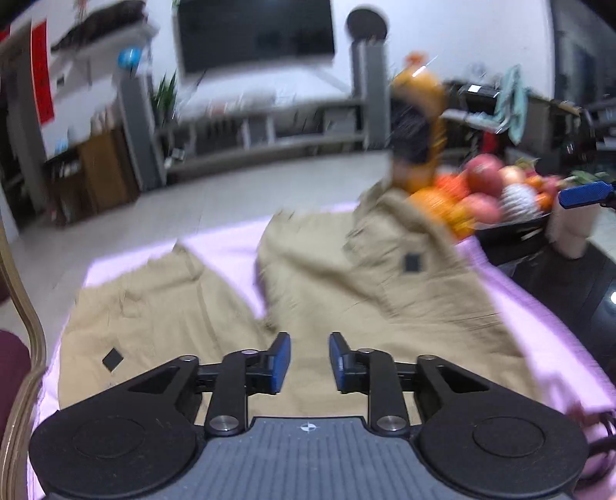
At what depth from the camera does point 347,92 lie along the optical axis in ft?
7.059

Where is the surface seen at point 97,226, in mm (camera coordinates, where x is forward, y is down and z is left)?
(1675, -321, 1563)

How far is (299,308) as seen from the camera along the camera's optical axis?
325 mm

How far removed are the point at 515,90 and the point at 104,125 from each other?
9.716ft

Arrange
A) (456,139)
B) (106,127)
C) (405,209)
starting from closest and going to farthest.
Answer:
(405,209)
(106,127)
(456,139)

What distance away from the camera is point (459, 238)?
1.168 ft

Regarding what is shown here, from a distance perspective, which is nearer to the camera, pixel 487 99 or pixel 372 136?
pixel 487 99

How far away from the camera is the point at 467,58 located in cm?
202.0

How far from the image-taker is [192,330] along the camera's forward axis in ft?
1.020

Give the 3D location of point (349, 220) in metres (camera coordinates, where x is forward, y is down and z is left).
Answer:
(0.482, -0.084, -0.066)

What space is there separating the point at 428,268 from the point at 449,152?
2196 mm

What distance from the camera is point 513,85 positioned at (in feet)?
4.061

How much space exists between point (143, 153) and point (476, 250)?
2316mm

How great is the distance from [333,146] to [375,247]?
2.189m

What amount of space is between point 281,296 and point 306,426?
0.932ft

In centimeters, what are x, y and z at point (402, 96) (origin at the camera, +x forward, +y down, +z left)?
(35.1, -25.6, -13.5)

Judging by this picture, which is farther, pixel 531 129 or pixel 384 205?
pixel 531 129

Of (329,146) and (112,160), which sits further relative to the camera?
(329,146)

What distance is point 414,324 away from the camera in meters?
0.303

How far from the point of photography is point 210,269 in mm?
408

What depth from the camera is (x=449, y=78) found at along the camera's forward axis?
2.151m

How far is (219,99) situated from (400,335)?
2.336 metres

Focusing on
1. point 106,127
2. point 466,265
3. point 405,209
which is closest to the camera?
point 466,265
